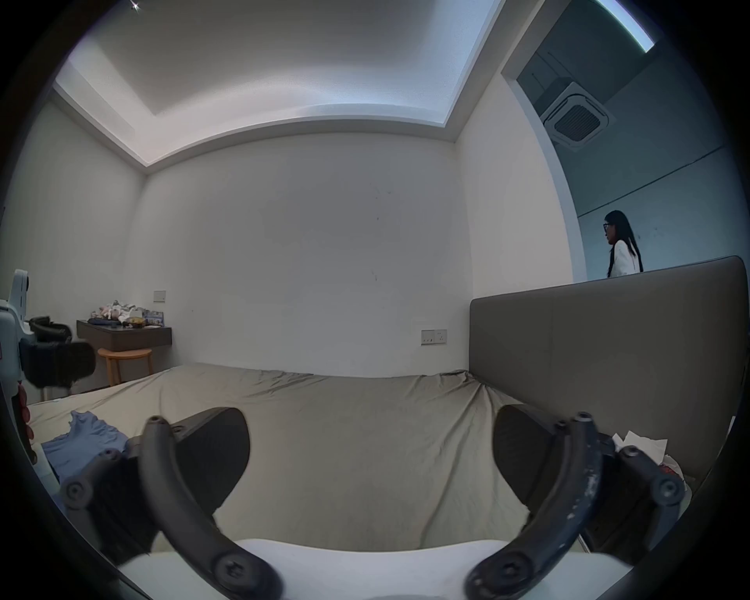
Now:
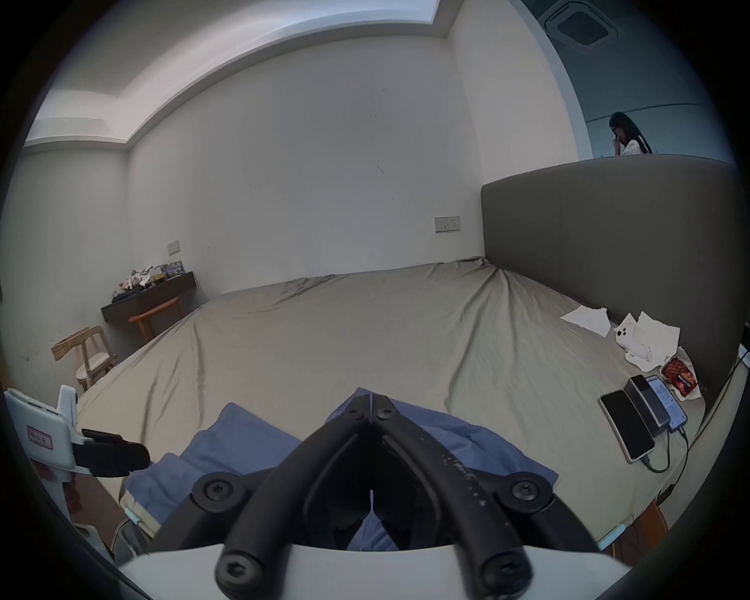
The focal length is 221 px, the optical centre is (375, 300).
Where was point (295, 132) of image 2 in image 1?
[299, 220]
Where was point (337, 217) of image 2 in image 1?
[324, 317]
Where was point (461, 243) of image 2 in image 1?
[446, 356]
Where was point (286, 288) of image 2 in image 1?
[260, 379]
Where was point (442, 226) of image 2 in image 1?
[428, 339]
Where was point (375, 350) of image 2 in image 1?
[346, 485]
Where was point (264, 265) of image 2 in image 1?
[243, 347]
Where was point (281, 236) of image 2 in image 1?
[265, 323]
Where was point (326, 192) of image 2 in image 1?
[318, 289]
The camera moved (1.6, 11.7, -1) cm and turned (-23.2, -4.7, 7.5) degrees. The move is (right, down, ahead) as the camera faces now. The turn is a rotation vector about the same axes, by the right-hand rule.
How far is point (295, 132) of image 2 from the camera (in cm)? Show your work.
Match in image 1: (299, 220)
Lens distortion: too large to triangulate
Estimated depth ≈ 113.4 cm
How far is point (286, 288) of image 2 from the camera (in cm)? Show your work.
Match in image 1: (260, 379)
Lens distortion: too large to triangulate
Estimated depth ≈ 129.8 cm
